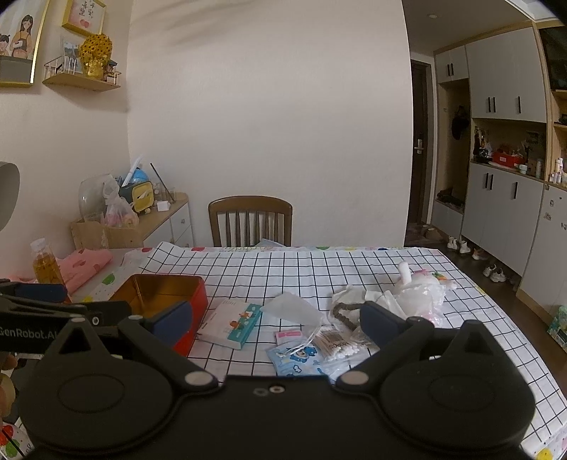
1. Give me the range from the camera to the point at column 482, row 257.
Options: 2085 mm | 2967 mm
2085 mm
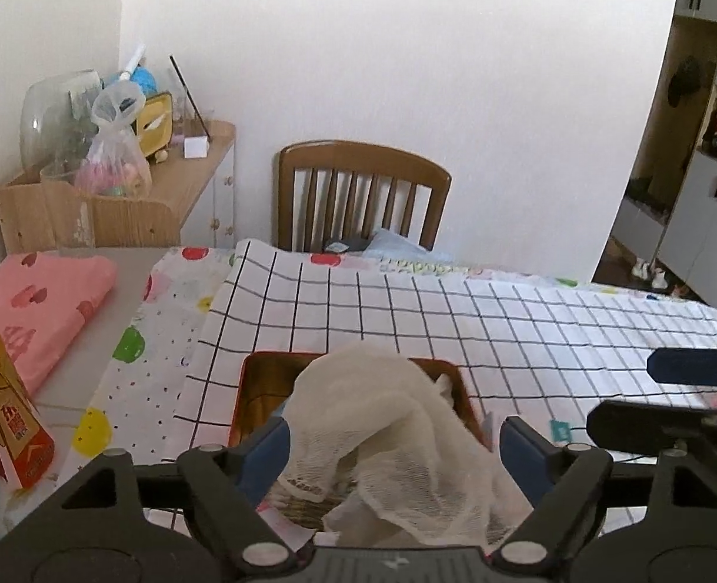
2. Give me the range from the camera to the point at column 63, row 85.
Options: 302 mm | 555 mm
555 mm
